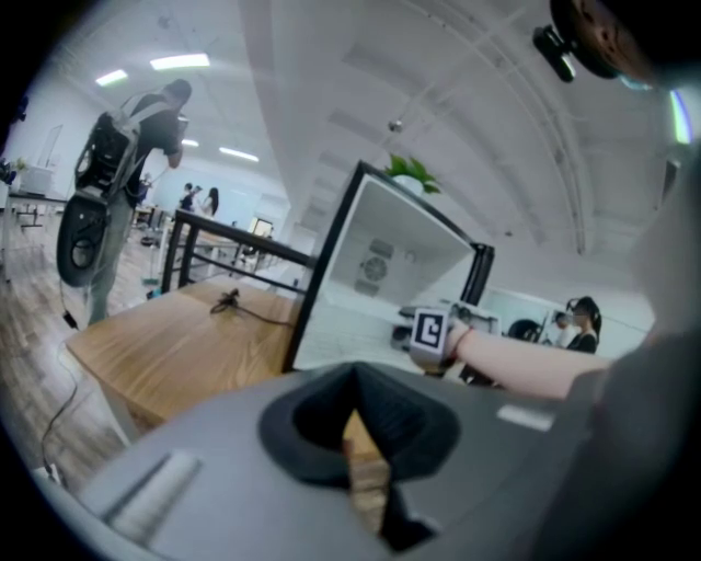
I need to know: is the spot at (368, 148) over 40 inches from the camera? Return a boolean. true
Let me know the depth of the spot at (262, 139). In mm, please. About 2511 millimeters from the camera.
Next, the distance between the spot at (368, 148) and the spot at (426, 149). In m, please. Roughly 1.059 meters in a straight line.
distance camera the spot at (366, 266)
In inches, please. The camera is 21.0 inches from the spot at (366, 266).
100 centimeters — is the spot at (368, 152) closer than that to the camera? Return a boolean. false
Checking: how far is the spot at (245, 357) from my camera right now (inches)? Close to 12.6 inches.
